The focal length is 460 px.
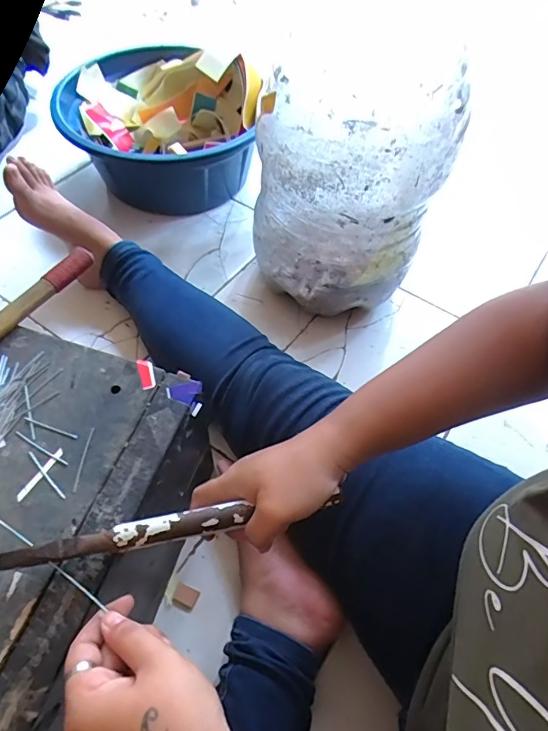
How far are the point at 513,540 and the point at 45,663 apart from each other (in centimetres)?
28.7

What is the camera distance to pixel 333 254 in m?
0.592

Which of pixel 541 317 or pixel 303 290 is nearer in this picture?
pixel 541 317

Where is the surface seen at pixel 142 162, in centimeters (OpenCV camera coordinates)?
(-20.4, -31.5, 72.0)

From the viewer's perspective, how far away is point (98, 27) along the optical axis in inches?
56.49

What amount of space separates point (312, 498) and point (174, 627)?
11.44 inches

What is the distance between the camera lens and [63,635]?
295 millimetres

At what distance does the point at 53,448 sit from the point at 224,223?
1.818 ft

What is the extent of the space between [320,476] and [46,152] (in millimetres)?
1040

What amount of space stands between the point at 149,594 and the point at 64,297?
1.476 ft

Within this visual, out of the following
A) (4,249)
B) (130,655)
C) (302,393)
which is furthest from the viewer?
(4,249)

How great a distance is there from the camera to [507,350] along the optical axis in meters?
0.313

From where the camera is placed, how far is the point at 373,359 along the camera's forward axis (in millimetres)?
685

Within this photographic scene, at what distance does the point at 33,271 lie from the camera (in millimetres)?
725

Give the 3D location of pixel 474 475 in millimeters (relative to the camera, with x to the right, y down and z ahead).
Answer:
(188, 103, 421)

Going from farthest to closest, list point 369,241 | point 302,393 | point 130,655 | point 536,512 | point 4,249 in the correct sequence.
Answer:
point 4,249 → point 369,241 → point 302,393 → point 130,655 → point 536,512

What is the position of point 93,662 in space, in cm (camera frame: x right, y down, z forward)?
(-10.2, 16.8, 25.7)

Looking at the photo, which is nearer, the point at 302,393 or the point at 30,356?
the point at 30,356

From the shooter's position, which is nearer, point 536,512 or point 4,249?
point 536,512

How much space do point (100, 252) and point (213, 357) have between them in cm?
25.7

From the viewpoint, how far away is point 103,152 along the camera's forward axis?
0.709 m

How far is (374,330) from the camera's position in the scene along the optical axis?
0.710 m

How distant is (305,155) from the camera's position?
1.577 ft
